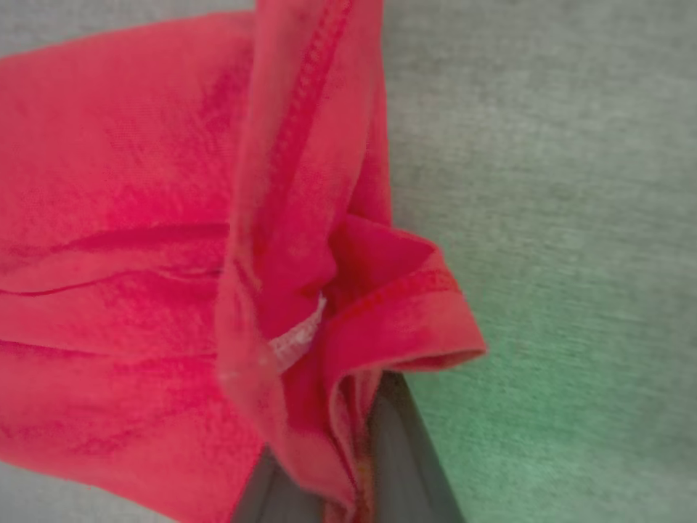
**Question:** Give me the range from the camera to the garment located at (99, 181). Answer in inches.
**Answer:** 4.0 in

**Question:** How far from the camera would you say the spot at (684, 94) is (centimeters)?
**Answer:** 7.6 cm

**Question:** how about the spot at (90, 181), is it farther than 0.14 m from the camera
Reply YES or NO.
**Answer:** NO

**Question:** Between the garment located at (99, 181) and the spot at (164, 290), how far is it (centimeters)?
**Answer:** 3.6 cm

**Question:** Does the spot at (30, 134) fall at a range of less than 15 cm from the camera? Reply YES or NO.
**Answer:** YES

